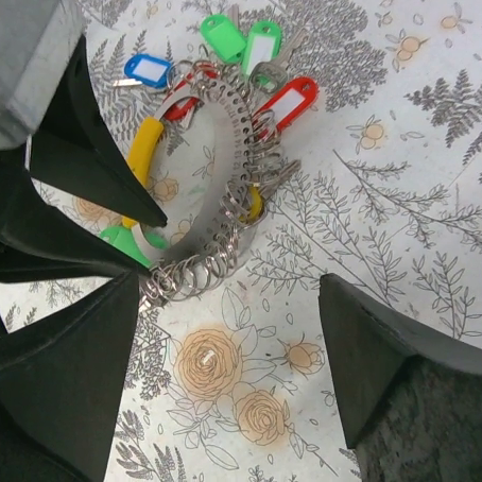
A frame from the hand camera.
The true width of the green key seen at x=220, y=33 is 0.8 inches.
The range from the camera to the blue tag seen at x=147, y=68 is 12.3 inches.
